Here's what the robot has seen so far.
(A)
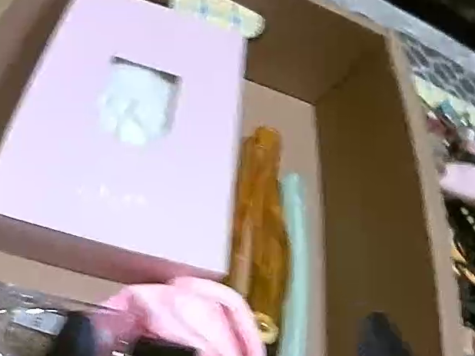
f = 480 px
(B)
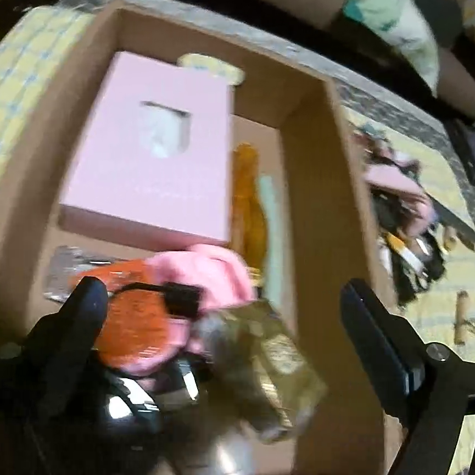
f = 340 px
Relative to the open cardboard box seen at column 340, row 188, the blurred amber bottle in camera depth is closer.
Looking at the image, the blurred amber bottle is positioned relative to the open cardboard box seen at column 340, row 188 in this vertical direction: down.
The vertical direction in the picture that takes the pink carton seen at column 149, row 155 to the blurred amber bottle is down.
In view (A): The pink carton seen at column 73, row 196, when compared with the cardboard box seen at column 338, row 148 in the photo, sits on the left.
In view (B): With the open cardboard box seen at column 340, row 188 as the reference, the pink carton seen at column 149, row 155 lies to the left in the picture.
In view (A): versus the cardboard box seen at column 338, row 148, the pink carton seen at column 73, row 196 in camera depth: closer
